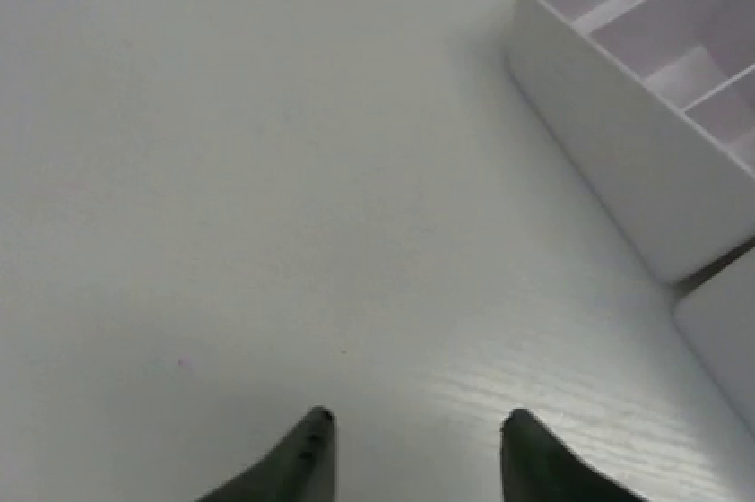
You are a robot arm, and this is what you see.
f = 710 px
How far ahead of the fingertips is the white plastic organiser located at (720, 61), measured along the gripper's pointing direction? 237 millimeters
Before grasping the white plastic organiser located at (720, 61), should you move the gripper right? yes
